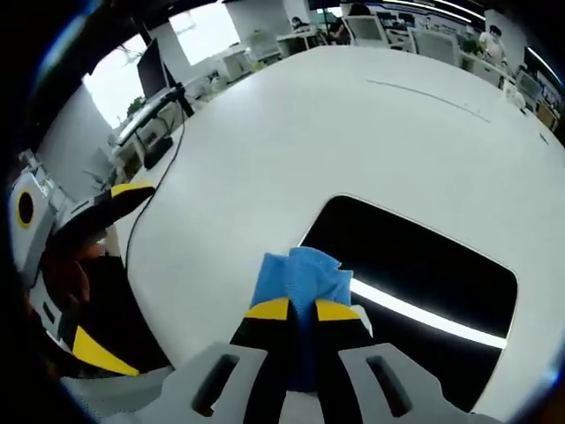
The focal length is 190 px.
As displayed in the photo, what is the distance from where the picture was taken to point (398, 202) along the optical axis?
0.154 metres

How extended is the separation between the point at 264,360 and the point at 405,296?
0.359 ft

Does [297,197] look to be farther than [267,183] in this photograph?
No

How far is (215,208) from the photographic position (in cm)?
20.7

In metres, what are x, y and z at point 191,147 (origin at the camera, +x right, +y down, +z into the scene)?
(-0.209, -0.143, 0.322)

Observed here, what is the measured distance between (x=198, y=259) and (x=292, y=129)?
0.214m

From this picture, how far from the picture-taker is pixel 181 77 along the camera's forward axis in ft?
9.336

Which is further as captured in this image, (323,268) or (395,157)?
(395,157)

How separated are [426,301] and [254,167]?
0.757 ft

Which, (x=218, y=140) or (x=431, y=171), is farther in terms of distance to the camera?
(x=218, y=140)

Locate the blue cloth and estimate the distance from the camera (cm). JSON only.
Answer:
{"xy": [300, 275], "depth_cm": 11.2}

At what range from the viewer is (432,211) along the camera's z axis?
0.458ft

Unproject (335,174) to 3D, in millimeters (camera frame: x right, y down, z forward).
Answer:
(45, -44, 188)

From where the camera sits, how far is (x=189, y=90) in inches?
126.49

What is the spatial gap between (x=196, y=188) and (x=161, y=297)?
155 millimetres

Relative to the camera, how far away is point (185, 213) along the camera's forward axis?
0.219 m

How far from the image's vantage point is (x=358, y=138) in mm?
210

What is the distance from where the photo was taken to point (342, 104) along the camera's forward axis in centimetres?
26.4
